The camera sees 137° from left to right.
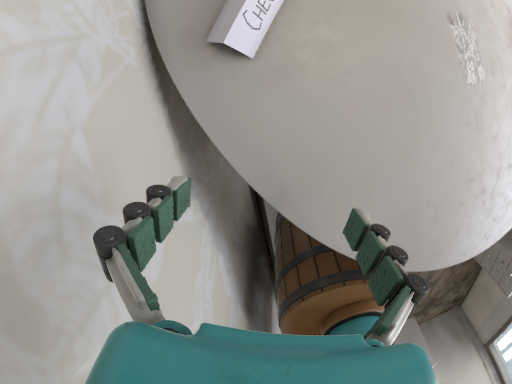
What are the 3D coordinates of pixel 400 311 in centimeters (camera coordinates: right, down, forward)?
(5.7, 4.7, 6.2)

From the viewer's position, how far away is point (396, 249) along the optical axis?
10.0cm

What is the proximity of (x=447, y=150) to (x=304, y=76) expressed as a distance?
1.050 feet

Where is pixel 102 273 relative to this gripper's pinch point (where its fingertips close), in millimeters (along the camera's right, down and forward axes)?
(-156, 67, 7)

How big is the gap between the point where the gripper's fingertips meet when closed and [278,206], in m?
0.221

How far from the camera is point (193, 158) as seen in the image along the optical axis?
43.1 centimetres

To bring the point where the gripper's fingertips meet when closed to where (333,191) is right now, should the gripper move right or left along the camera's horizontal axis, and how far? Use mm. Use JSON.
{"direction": "right", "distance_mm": 122}

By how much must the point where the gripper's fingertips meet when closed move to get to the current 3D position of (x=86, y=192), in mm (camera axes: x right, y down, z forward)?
(-168, -10, 6)

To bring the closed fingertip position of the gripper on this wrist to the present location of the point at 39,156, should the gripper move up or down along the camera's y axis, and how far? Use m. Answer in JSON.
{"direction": "up", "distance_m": 0.038}

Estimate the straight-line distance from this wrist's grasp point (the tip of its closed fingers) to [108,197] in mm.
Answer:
167

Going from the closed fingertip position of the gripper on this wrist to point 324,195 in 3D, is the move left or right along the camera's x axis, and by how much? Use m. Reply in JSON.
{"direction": "right", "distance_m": 0.106}

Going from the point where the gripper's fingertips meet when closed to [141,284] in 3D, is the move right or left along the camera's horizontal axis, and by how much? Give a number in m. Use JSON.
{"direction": "left", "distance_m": 0.049}

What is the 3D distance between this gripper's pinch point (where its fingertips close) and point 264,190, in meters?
0.208

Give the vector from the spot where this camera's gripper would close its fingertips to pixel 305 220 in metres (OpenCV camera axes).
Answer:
(0.078, 0.041, 0.228)

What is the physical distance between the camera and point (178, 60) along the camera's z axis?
0.896 ft

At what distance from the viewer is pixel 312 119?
30.3cm

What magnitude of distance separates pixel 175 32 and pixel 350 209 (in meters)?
0.424

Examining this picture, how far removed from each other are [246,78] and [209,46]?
0.256ft

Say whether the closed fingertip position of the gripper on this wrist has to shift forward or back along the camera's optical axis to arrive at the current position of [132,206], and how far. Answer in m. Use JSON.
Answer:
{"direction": "back", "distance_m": 0.054}

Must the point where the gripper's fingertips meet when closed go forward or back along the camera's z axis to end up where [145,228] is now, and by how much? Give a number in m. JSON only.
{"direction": "back", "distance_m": 0.061}
